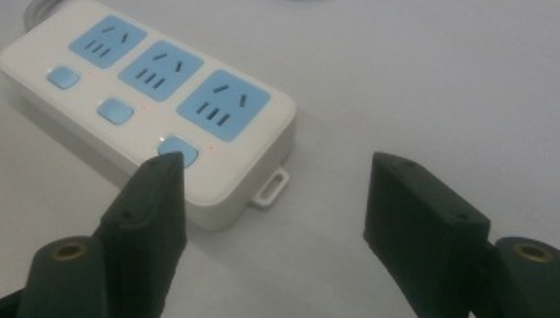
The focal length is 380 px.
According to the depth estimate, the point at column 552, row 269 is 67 mm from the camera.
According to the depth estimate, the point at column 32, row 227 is 178 mm from the camera.
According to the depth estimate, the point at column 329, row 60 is 240 mm from the camera.
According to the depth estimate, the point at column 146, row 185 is 82 mm from the camera.
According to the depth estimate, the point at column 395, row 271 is 89 mm from the camera.
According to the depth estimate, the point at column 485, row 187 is 196 mm from the camera.
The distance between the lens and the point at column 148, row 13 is 263 mm.
